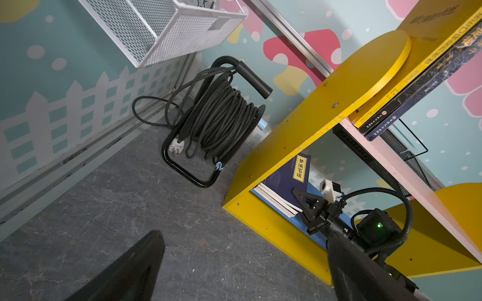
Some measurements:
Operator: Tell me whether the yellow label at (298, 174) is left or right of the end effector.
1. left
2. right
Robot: 2. right
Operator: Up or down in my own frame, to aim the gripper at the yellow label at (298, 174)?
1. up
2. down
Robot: 2. down
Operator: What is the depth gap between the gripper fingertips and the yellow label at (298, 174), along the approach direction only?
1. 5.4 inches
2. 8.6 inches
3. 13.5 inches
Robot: 3. 13.5 inches
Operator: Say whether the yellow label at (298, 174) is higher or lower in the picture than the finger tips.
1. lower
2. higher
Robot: 2. higher
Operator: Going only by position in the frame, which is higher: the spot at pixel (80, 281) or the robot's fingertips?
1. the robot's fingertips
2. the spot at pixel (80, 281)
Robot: 1. the robot's fingertips
